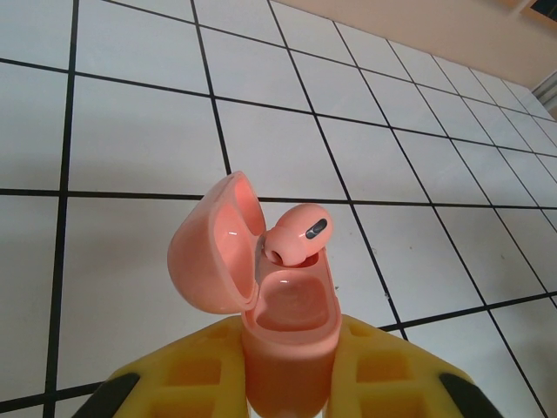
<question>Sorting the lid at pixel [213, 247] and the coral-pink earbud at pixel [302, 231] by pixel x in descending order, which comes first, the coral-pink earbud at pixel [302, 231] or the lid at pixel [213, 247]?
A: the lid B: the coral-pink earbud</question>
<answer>B: the coral-pink earbud</answer>
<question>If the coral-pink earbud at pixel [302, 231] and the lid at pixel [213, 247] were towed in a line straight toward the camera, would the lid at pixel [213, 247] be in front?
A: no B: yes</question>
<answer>B: yes</answer>
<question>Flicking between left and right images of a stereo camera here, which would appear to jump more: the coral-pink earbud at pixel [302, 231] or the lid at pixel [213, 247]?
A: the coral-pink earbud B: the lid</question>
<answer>B: the lid</answer>
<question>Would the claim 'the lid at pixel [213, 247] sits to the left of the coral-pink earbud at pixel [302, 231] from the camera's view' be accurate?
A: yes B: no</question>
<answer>A: yes</answer>
